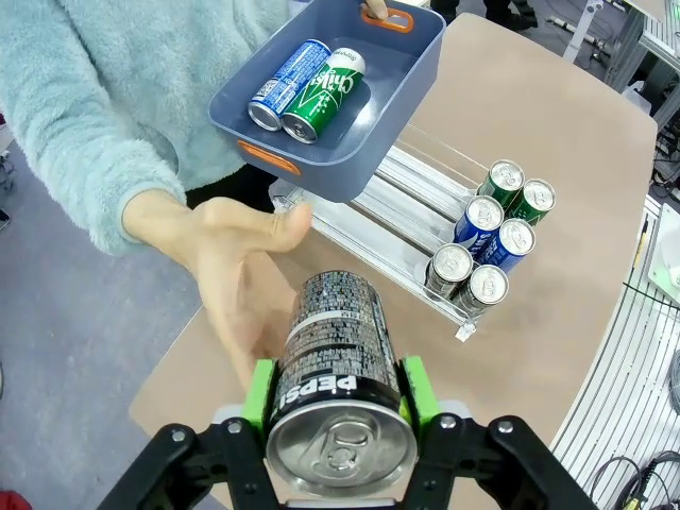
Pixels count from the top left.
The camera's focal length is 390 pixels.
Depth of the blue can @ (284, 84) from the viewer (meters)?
Looks like 0.436 m.
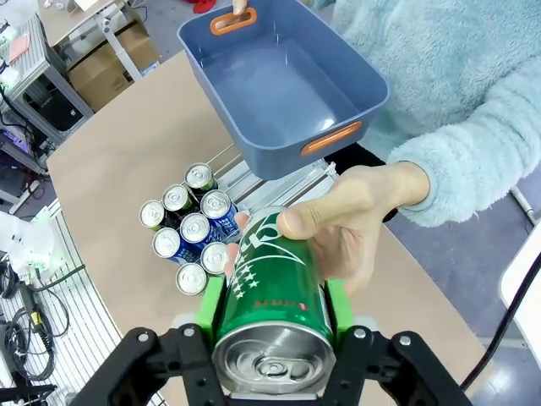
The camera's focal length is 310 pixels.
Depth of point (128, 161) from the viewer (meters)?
Looks like 0.723 m.
